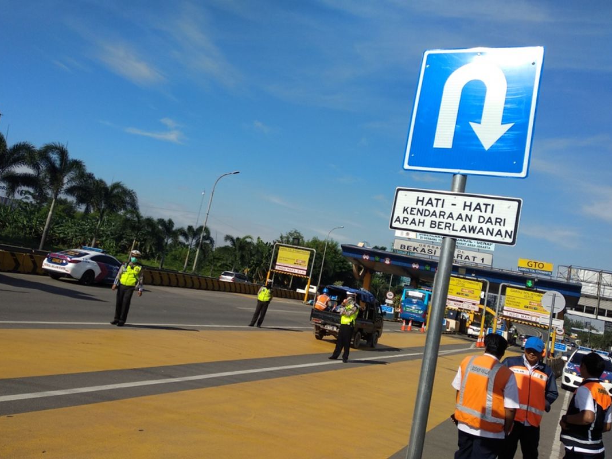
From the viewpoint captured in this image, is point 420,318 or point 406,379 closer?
point 406,379

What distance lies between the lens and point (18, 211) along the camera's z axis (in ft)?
204

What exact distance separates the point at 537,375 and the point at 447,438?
2.86 meters

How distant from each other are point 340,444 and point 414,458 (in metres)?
3.41

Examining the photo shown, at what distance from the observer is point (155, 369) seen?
28.6 ft

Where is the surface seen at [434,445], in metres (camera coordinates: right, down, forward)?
(1.81, 3.05, 7.55)

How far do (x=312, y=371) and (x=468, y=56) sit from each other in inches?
361

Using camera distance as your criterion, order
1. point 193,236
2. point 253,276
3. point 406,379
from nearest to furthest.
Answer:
point 406,379, point 193,236, point 253,276

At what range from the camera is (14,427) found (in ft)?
16.3

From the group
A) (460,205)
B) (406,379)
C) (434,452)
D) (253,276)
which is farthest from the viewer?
(253,276)

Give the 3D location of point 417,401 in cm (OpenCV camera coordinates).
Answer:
(70, 109, 338)

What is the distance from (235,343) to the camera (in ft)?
45.4

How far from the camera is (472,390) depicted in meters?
4.79

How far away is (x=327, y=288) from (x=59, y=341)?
12363mm

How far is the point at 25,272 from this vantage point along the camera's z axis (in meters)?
23.2

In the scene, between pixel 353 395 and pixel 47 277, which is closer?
pixel 353 395

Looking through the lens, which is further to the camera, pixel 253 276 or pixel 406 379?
pixel 253 276

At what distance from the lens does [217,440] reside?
564 centimetres

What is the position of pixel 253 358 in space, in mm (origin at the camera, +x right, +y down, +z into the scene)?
(-1175, 2900, 12022)

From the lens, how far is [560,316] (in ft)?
163

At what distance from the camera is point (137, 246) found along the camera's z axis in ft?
200

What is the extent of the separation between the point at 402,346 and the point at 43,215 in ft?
184

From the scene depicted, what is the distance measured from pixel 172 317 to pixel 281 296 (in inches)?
1460
